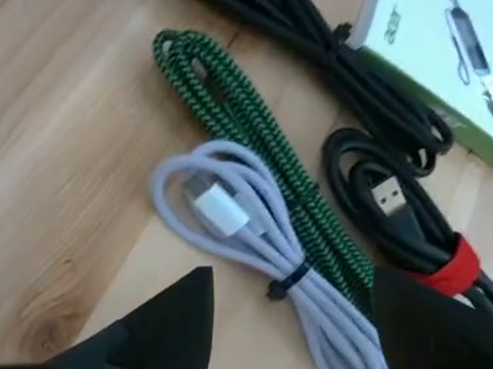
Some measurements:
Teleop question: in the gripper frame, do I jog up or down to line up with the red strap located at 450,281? down
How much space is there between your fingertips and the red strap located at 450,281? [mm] 90
